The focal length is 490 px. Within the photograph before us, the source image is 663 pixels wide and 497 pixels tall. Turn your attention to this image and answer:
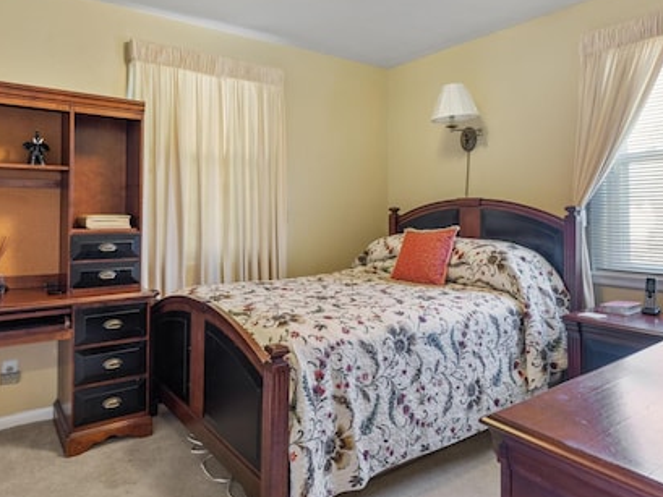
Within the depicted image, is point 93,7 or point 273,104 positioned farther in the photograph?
point 273,104

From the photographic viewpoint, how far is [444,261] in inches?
129

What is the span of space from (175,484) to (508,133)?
3088mm

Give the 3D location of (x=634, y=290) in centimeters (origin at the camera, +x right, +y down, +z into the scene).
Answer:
(182, 24, 306)

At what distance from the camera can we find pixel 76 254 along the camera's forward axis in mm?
2643

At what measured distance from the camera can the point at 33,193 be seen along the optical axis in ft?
9.41

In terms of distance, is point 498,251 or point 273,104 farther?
point 273,104

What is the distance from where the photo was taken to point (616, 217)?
10.3 ft

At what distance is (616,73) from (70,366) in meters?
3.54

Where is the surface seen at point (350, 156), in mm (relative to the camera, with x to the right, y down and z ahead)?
(168, -834, 4330)

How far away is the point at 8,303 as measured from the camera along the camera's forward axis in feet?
7.88

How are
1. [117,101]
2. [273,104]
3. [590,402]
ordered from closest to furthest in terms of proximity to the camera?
[590,402], [117,101], [273,104]

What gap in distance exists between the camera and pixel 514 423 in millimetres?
922

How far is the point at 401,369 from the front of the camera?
2213mm

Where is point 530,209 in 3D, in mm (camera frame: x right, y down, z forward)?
(1345, -273, 3369)

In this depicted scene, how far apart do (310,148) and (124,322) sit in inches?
82.9

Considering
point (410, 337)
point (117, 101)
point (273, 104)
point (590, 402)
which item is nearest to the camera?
point (590, 402)

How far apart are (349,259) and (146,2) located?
102 inches

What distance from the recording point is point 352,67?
14.1 ft

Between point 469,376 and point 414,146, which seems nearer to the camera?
point 469,376

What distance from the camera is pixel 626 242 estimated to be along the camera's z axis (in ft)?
10.1

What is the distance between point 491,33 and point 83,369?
11.7 feet

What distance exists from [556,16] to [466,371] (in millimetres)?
2453
